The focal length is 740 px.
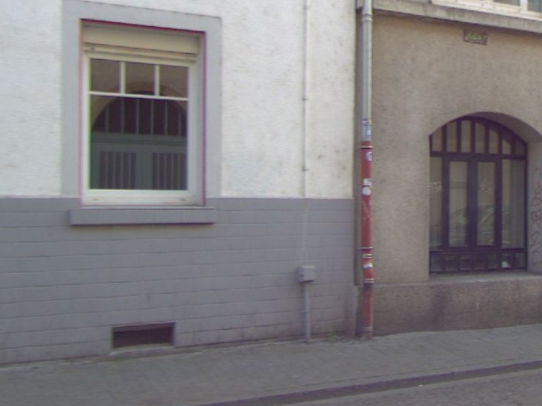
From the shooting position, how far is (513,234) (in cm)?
917

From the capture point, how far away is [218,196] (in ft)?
24.0

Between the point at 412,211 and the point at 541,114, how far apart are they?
2.20 metres

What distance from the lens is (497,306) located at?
8429 mm

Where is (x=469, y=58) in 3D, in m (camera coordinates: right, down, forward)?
(2.31, -1.63, 8.33)

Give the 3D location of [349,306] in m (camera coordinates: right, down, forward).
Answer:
(0.85, 1.07, 7.89)

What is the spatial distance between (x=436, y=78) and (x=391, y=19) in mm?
825

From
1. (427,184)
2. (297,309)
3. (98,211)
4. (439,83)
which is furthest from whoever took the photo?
(427,184)

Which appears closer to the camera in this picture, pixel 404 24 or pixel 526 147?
pixel 404 24

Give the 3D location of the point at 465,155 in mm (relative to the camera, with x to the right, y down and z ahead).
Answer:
(2392, -568, 8801)

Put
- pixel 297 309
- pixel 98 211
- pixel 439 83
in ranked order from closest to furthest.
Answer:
pixel 98 211, pixel 297 309, pixel 439 83

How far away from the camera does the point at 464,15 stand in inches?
320

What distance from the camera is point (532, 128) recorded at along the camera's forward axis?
866 centimetres

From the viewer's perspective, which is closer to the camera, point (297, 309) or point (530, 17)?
point (297, 309)

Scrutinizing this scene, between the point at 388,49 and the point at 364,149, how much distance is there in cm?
115

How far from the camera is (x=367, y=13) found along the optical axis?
7903mm

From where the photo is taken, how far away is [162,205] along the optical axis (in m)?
7.09

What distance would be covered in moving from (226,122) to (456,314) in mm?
3349

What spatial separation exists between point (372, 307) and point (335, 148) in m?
1.69

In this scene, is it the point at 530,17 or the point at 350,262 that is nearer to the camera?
the point at 350,262

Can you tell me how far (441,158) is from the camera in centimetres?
862

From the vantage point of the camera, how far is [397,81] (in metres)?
8.05

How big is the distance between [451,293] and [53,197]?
4.28 metres
